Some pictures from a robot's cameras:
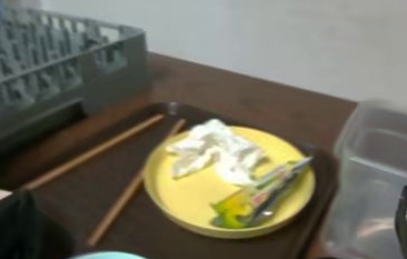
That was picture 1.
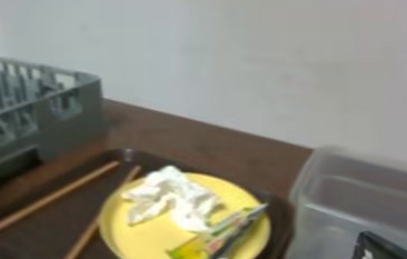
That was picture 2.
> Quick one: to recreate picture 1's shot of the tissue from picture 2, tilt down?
Yes.
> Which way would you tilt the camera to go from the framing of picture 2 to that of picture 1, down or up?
Down.
